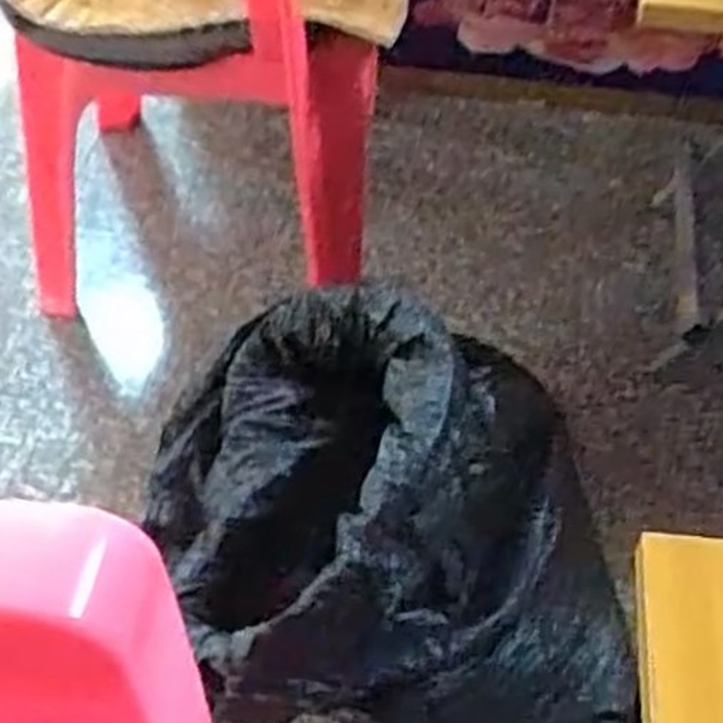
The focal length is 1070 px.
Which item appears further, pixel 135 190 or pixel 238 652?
pixel 135 190

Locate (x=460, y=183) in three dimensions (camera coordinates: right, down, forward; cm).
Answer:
(12.1, -21.7, 132.4)

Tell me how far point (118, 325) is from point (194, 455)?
47.1 cm

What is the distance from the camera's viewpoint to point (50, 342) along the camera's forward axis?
114.6 cm

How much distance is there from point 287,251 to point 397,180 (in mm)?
208

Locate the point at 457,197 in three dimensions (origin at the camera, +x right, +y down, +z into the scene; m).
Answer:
(0.116, -0.198, 1.308)

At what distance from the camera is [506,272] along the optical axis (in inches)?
48.29

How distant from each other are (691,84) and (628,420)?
531mm

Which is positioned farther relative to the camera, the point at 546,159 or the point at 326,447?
the point at 546,159

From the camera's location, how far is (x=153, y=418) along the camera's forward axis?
1.06 m

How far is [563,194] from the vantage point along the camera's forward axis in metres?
1.30

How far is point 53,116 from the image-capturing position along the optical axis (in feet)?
3.58

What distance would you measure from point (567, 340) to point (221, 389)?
0.47 meters

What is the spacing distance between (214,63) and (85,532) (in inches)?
24.19

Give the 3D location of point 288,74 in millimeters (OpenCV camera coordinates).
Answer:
(-61, -238, 903)

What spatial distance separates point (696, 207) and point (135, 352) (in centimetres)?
68.7

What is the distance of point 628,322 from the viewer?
116.5 centimetres

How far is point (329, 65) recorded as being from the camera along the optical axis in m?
0.90

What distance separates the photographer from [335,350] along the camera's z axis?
2.607 feet

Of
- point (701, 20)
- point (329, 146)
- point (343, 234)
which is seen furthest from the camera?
point (343, 234)

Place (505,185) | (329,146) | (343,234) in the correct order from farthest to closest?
(505,185) > (343,234) > (329,146)

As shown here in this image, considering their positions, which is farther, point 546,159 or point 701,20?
point 546,159

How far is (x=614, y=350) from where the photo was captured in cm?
112.9
